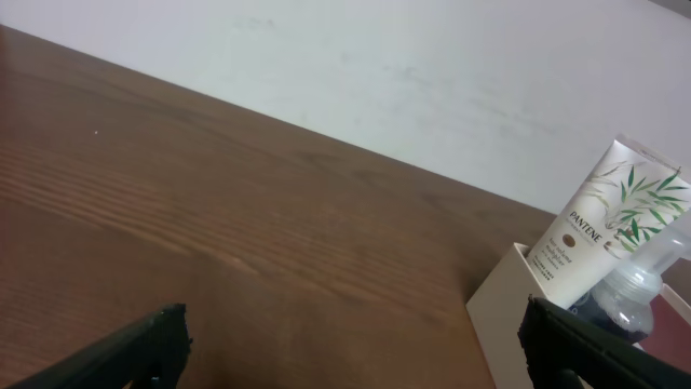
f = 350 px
Operator: depth of pixel (x=350, y=153)
Answer in mm. Roughly is fine.
Robot: Approximately 585 millimeters
Operator: Tell me the distance from the camera to pixel (x=620, y=277). Answer in mm. Roughly is fine.
Robot: Approximately 274 millimeters
Operator: What depth would a depth sensor at the camera report for pixel (x=401, y=47) (mm)? Roughly is fine.
Robot: Approximately 530 millimeters
Operator: What's the distance from my viewpoint to pixel (x=135, y=50) (mm)? Roughly is fine.
Robot: Approximately 549 millimeters
Operator: From the camera's point of view, how much farther is pixel (x=256, y=15) than pixel (x=247, y=280) (mm)? Roughly is fine.
Robot: Approximately 213 millimeters
